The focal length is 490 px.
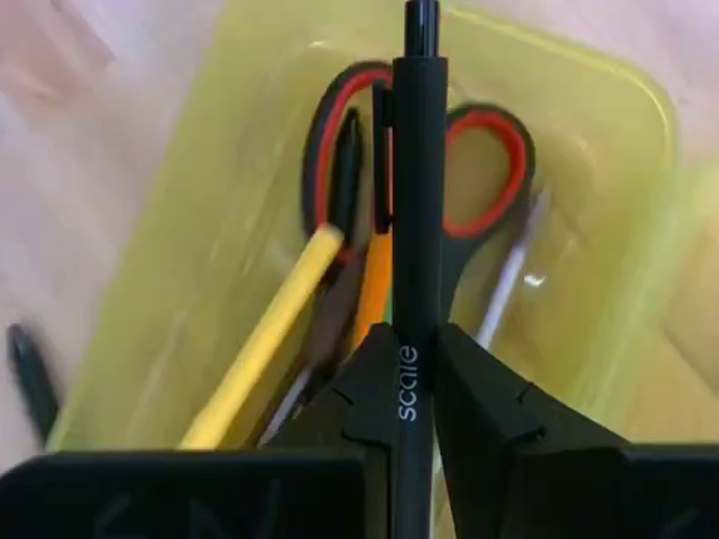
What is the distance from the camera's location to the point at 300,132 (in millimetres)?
186

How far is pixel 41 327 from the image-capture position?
194 mm

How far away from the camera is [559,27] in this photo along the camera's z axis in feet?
0.579

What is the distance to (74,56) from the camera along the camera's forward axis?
195 mm

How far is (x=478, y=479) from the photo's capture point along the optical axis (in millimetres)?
71

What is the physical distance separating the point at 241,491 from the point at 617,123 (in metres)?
0.185

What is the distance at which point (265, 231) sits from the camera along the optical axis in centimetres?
18.6

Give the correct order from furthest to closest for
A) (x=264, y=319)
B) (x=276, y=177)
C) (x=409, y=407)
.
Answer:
(x=276, y=177) → (x=264, y=319) → (x=409, y=407)

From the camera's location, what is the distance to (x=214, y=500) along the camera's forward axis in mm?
34

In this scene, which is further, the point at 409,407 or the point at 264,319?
the point at 264,319

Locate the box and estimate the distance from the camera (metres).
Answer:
(171,300), 0.189 metres

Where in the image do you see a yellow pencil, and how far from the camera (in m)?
(268, 337), 0.156 m

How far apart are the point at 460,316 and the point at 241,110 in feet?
0.371

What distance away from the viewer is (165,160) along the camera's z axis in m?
0.191

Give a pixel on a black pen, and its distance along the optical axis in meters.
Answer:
(417,178), 0.085 meters

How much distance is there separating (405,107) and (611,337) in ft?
0.429

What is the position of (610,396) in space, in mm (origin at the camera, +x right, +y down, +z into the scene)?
(90, 45, 170)

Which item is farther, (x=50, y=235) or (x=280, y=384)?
(x=50, y=235)

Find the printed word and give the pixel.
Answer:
[408,393]

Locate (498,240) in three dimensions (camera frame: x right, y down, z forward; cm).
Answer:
(4.9, -1.0, 17.1)

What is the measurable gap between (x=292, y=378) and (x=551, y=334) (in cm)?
9.2
